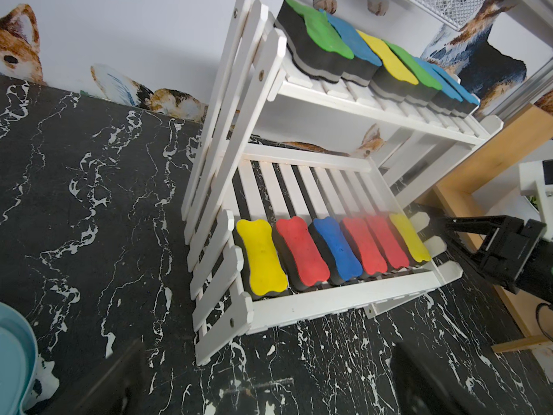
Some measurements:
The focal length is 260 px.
After a 10 inches push forward along its pointing axis, is the end effector still shy of the yellow eraser near (269,281)? Return JSON.

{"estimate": false}

